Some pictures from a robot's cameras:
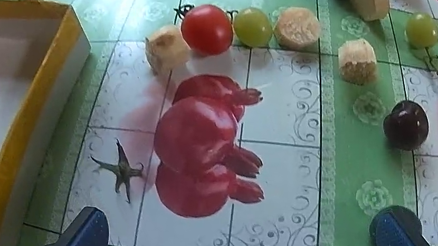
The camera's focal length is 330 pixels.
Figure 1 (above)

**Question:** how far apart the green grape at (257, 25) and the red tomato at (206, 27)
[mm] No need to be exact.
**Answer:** approximately 32 mm

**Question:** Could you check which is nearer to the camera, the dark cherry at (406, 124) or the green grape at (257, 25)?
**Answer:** the dark cherry

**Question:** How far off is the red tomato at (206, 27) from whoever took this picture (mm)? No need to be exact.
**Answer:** approximately 191 mm

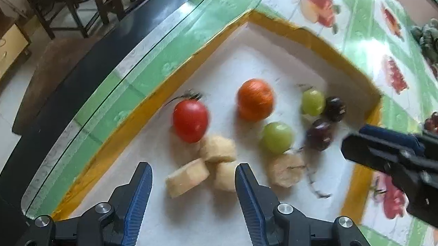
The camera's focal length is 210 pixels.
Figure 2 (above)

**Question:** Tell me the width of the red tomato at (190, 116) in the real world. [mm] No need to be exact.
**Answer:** approximately 29 mm

